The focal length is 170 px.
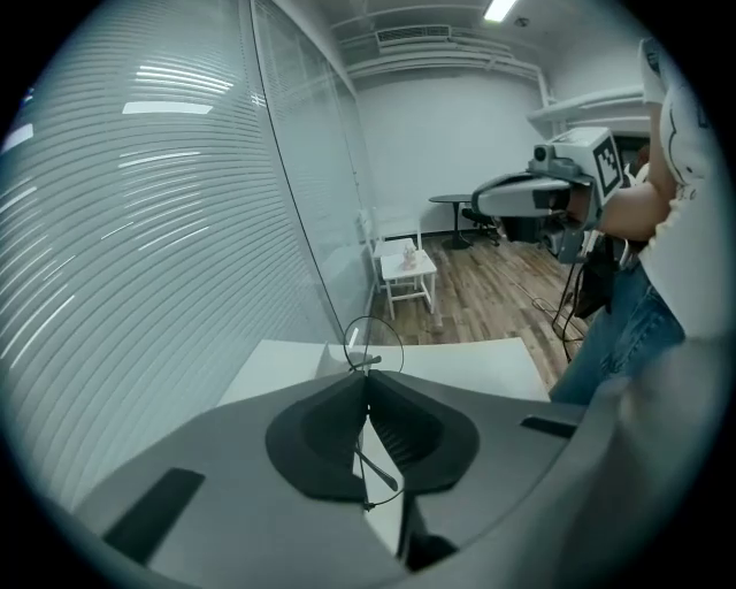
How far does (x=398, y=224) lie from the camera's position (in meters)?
1.42

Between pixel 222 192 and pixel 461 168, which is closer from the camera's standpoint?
pixel 222 192

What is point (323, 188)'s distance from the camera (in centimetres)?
84.5

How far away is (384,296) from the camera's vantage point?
5.785 ft

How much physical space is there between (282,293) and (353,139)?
186.0 centimetres

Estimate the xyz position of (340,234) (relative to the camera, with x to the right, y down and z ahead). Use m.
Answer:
(-0.169, -0.358, 1.046)

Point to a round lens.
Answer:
(374, 342)

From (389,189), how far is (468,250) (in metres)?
1.52

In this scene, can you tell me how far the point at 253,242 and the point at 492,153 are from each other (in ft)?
11.52

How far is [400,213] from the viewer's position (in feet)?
4.54

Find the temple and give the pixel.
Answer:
(376,467)

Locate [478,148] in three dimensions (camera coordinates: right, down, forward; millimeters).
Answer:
(1754, -2256, 1992)

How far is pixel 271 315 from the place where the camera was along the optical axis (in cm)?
49.7

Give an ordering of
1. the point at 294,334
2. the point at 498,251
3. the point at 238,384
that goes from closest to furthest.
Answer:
the point at 238,384, the point at 294,334, the point at 498,251

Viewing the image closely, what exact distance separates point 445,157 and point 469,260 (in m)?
1.69

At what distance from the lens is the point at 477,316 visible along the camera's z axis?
4.151 feet

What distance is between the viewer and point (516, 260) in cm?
181.2

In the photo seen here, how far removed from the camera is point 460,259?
81.73 inches

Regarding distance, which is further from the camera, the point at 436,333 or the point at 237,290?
the point at 436,333
